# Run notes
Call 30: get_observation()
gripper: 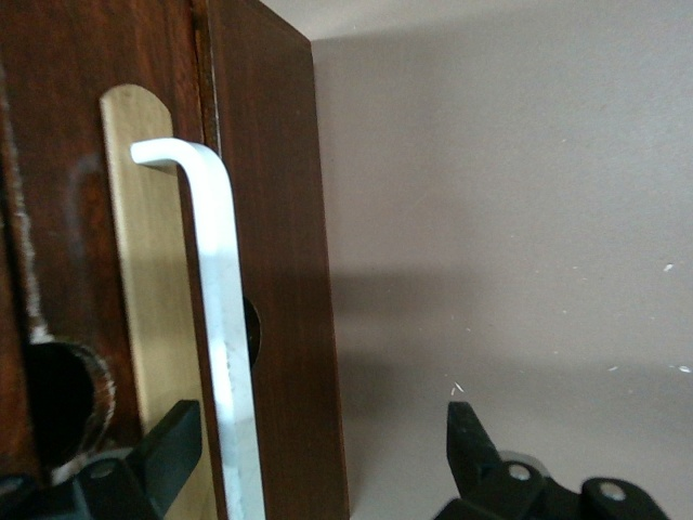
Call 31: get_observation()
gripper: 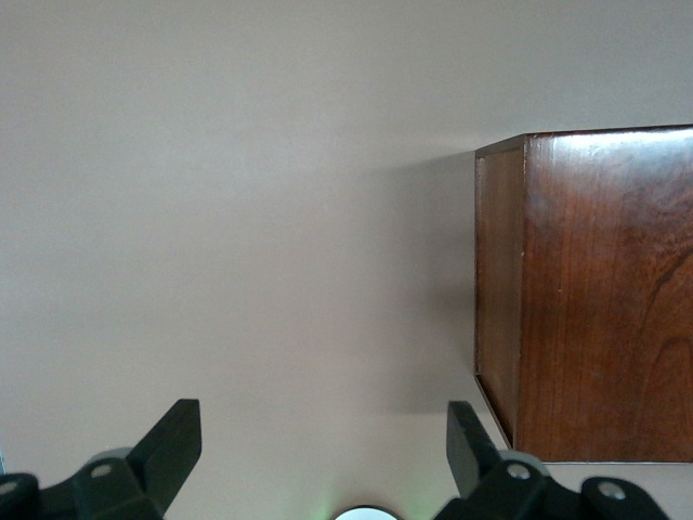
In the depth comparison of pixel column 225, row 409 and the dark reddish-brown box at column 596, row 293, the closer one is the dark reddish-brown box at column 596, row 293.
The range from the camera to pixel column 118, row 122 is 24.5 inches.
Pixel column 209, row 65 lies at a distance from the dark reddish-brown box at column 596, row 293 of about 22.6 inches.
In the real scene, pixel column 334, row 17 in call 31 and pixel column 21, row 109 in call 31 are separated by 19.2 inches, point to point.
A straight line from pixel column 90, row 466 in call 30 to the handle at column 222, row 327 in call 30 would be 1.9 inches long.
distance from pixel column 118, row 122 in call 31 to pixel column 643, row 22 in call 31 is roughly 29.3 inches
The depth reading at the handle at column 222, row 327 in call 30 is 5.2 inches.
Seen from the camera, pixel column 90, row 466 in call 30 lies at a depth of 4.2 inches.
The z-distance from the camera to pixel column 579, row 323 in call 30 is 9.4 inches.
